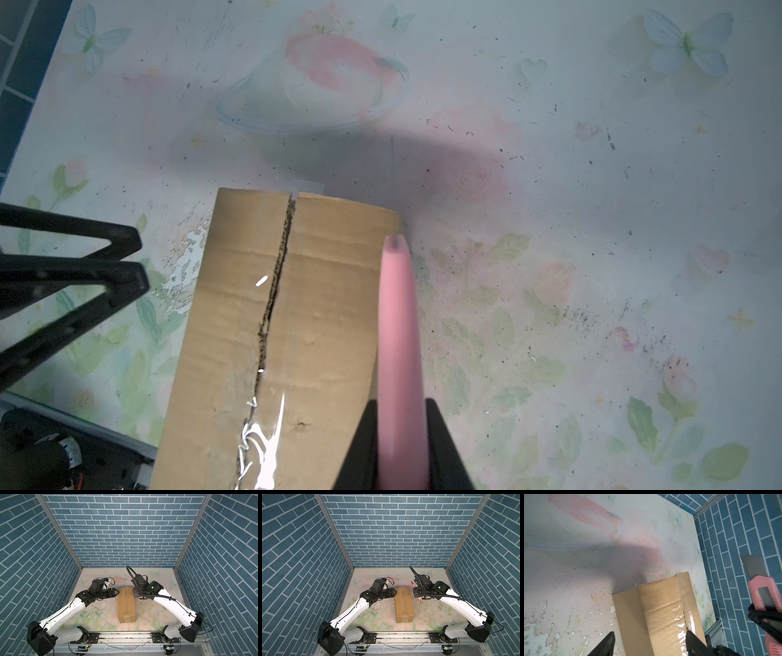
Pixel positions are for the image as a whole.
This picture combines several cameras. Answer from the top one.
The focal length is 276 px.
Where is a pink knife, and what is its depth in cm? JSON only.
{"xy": [397, 323], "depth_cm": 7.2}
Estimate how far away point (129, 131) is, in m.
0.403
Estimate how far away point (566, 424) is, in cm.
30.9
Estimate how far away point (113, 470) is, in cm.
33.3
